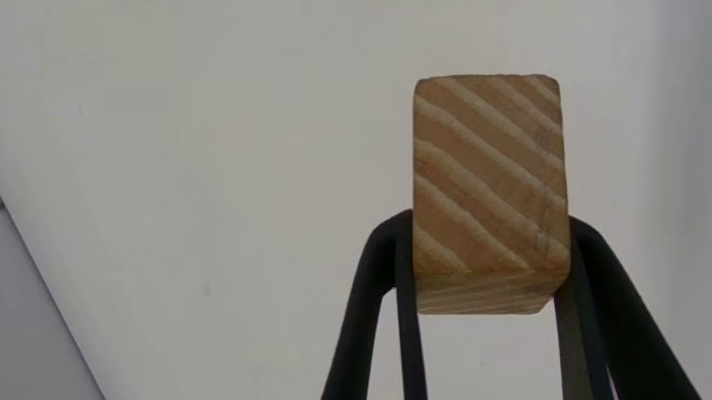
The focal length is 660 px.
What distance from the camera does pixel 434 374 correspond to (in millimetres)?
398

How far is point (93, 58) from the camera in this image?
395mm

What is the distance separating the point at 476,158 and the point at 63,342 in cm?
51.9

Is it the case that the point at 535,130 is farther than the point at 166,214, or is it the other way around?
the point at 166,214

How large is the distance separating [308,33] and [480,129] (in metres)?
0.224

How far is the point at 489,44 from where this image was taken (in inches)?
11.14

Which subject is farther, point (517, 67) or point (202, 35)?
point (202, 35)

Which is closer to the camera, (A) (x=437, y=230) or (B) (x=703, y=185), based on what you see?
(A) (x=437, y=230)

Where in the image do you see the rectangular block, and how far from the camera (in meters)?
(489, 183), 0.108 meters

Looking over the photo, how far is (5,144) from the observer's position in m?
0.470

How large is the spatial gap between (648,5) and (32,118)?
369 mm

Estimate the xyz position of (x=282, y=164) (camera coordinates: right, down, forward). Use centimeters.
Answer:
(-3.8, -1.8, 36.9)

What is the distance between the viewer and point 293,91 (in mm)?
343

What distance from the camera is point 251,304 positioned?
17.41 inches

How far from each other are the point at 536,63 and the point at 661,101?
5.4 centimetres

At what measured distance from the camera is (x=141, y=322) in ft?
1.677

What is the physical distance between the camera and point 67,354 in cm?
55.3

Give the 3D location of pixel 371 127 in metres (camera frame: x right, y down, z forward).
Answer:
(0.009, -0.035, 0.331)
